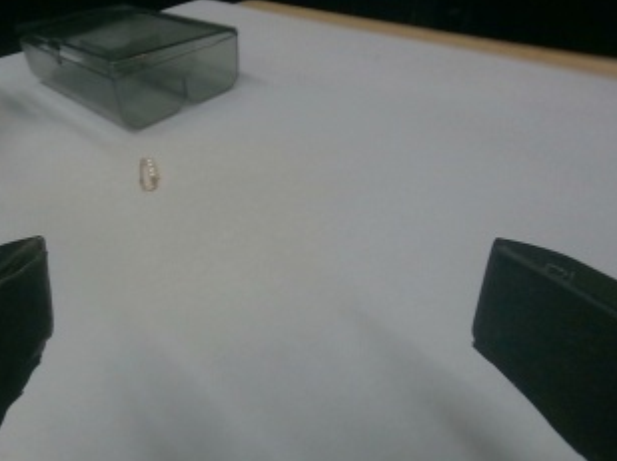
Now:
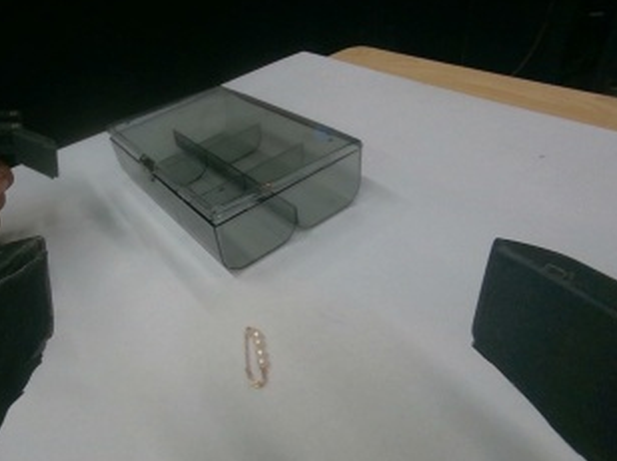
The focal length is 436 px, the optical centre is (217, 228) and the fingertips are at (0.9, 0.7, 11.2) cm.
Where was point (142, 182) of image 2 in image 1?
[51, 75]
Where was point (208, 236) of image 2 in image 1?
[108, 94]
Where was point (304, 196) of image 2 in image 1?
[191, 72]
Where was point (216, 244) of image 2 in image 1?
[116, 100]
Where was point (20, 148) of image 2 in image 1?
out of view
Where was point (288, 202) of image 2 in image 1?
[177, 72]
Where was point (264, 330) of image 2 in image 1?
[156, 158]
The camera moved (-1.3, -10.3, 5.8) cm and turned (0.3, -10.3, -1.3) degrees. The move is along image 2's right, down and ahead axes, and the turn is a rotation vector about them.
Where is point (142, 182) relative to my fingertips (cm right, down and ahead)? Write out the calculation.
In image 1: (51, 75)
Lens distortion: small
With the camera's turn undone = (51, 75) rotated by (-0.3, 10.3, 1.3) degrees = (139, 82)
Parallax in y = 82 - 182 = -100 px
Pixels from centre = 82 - 228 = -146 px
Depth = (focal length * move down - pixels from centre * move ahead) / parallax = (436 * (-10.3) - (-146) * 5.8) / (-100) = (-4490.8 - (-846.8)) / (-100) = -3644 / (-100) = 36.4 cm
Right of the camera = (x - centre x) * depth / focal length = (142 - 217) * 36.4 / 436 = -6.3 cm
Down from the camera = (y - centre y) * depth / focal length = (182 - 228) * 36.4 / 436 = -3.8 cm
Offset = (right, down, depth) - fingertips = (-6.3, -3.8, 36.4) - (0.9, 0.7, 11.2) = (-7.2, -4.5, 25.2) cm
Between the fingers? no
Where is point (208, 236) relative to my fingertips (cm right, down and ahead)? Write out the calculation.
In image 1: (108, 94)
Lens distortion: small
With the camera's turn undone = (108, 94) rotated by (-0.3, 10.3, 1.3) degrees = (192, 99)
Parallax in y = 99 - 236 = -137 px
Pixels from centre = 99 - 228 = -129 px
Depth = (focal length * move down - pixels from centre * move ahead) / parallax = (436 * (-10.3) - (-129) * 5.8) / (-137) = (-4490.8 - (-748.2)) / (-137) = -3742.6 / (-137) = 27.3 cm
Right of the camera = (x - centre x) * depth / focal length = (208 - 217) * 27.3 / 436 = -0.6 cm
Down from the camera = (y - centre y) * depth / focal length = (236 - 228) * 27.3 / 436 = 0.5 cm
Offset = (right, down, depth) - fingertips = (-0.6, 0.5, 27.3) - (0.9, 0.7, 11.2) = (-1.5, -0.2, 16.1) cm
Between the fingers? no
